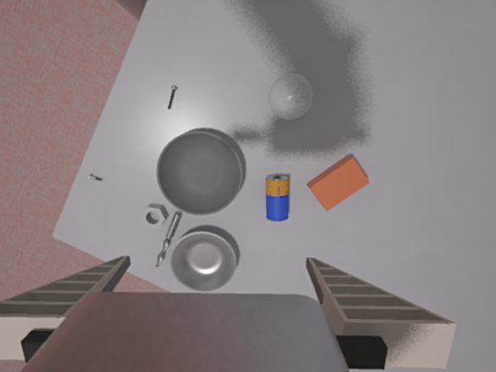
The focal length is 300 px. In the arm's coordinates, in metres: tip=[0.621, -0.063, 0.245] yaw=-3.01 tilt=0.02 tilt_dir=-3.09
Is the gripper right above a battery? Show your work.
Battery: at (277, 198)
Where the gripper would land: (231, 160)
Error right in the image ≈ 0.065 m
Error up in the image ≈ -0.052 m
Image right, in the arm's axes = (cos(yaw), sin(yaw)) = (cos(-3.01), sin(-3.01)) = (-0.991, -0.131)
Image up, in the arm's axes = (-sin(yaw), cos(yaw)) = (0.131, -0.991)
Move = error right × image right + error up × image up = 0.065 × (-0.991, -0.131) + (-0.052) × (0.131, -0.991) = (-0.071, 0.043) m
Target = tip + move = (0.621, -0.063) + (-0.071, 0.043) = (0.550, -0.020) m
Length of the move = √((-0.071)² + 0.043²) = 0.083 m
Lined up (within 0.02 m)? 0.083 ≥ 0.02, so no
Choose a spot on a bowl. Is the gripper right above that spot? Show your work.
Bowl: at (199, 172)
Where the gripper would land: (231, 160)
Error right in the image ≈ -0.048 m
Error up in the image ≈ -0.021 m
Image right, in the arm's axes = (cos(yaw), sin(yaw)) = (cos(-3.01), sin(-3.01)) = (-0.991, -0.131)
Image up, in the arm's axes = (-sin(yaw), cos(yaw)) = (0.131, -0.991)
Move = error right × image right + error up × image up = -0.048 × (-0.991, -0.131) + (-0.021) × (0.131, -0.991) = (0.045, 0.027) m
Target = tip + move = (0.621, -0.063) + (0.045, 0.027) = (0.666, -0.036) m
Length of the move = √(0.045² + 0.027²) = 0.052 m
Lined up (within 0.02 m)? 0.052 ≥ 0.02, so no
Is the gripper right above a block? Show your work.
Block: at (337, 182)
Where the gripper would land: (231, 160)
Error right in the image ≈ 0.150 m
Error up in the image ≈ -0.031 m
Image right, in the arm's axes = (cos(yaw), sin(yaw)) = (cos(-3.01), sin(-3.01)) = (-0.991, -0.131)
Image up, in the arm's axes = (-sin(yaw), cos(yaw)) = (0.131, -0.991)
Move = error right × image right + error up × image up = 0.150 × (-0.991, -0.131) + (-0.031) × (0.131, -0.991) = (-0.153, 0.011) m
Target = tip + move = (0.621, -0.063) + (-0.153, 0.011) = (0.468, -0.052) m
Length of the move = √((-0.153)² + 0.011²) = 0.153 m
Lined up (within 0.02 m)? 0.153 ≥ 0.02, so no
